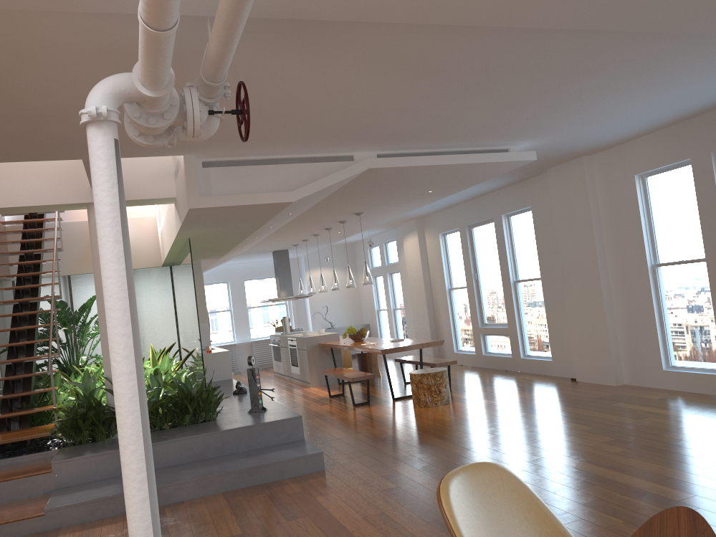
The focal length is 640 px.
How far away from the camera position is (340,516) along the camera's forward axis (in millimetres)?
4090

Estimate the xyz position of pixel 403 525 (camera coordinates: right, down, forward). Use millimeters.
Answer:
(270, 1533, 3803)

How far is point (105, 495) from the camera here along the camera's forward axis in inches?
187

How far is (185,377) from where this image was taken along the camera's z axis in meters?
6.24

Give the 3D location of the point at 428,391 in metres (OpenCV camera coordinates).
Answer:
(0.83, 1.44, 7.47)

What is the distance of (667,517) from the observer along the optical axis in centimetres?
218

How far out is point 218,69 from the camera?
8.52 feet

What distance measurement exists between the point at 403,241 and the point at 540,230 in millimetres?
4259

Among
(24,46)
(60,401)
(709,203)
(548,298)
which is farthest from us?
(548,298)

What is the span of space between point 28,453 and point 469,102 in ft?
16.0

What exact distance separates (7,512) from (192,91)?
375 cm

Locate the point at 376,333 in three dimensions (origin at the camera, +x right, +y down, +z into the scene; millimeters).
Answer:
(434, 1499, 14777)

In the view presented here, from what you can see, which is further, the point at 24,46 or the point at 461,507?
the point at 24,46

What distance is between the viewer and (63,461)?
517cm

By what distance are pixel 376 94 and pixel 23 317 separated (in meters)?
5.44

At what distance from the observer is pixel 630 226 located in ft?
23.1

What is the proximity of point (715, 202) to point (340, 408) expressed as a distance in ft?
16.0

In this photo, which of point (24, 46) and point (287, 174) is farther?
point (287, 174)

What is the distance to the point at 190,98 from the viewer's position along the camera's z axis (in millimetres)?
2634

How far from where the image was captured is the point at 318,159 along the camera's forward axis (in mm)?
5757

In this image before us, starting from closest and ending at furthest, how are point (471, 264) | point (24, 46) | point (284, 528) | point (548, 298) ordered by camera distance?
point (24, 46), point (284, 528), point (548, 298), point (471, 264)

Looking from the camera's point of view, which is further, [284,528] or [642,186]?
[642,186]

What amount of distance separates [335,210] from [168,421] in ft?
11.0
